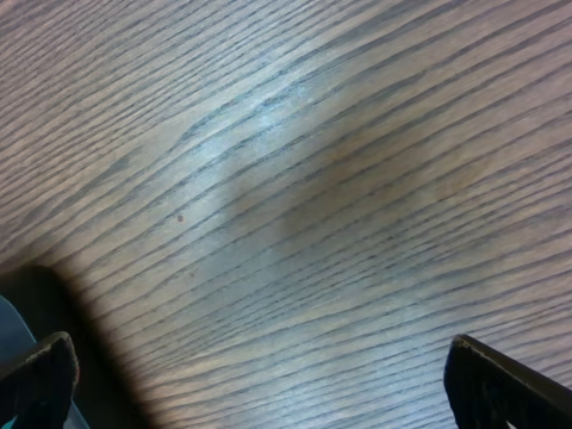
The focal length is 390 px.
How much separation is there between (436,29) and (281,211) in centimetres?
11.0

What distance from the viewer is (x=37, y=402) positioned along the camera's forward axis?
3.03 inches

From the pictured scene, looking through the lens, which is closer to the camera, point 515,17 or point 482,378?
point 482,378

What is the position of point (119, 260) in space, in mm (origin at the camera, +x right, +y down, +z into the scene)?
(-95, 26, 214)

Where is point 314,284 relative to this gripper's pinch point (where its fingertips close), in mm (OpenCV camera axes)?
(22, 3, 116)

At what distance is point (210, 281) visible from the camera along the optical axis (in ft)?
0.700

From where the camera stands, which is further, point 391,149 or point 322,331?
point 322,331

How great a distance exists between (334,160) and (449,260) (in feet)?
0.257

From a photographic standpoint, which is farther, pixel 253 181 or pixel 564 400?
pixel 253 181

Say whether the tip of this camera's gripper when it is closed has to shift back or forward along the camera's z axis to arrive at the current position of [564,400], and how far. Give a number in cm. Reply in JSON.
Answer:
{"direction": "back", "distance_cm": 2.9}

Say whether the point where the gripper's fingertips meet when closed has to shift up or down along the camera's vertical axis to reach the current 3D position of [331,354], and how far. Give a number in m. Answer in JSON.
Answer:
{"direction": "down", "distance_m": 0.044}

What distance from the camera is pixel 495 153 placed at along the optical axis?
189 mm

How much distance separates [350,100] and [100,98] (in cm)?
12.6

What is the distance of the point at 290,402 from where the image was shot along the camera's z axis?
0.754ft

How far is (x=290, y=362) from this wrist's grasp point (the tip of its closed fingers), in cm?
13.8

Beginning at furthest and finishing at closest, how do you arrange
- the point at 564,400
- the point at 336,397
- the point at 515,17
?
the point at 336,397 → the point at 515,17 → the point at 564,400

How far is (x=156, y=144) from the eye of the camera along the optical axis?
196 millimetres

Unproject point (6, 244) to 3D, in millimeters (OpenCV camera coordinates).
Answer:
(-165, 18, 215)

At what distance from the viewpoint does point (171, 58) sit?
0.609 ft

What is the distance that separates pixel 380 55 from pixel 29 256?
22.1 cm

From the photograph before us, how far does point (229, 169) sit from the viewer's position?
0.649ft

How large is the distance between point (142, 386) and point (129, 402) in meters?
0.013

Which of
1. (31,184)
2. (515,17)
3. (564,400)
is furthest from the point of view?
(31,184)

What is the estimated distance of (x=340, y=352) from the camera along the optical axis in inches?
8.64

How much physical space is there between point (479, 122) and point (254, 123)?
10.6cm

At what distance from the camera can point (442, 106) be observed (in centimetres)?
18.5

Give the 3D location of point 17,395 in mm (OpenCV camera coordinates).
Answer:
(-51, 35, 70)
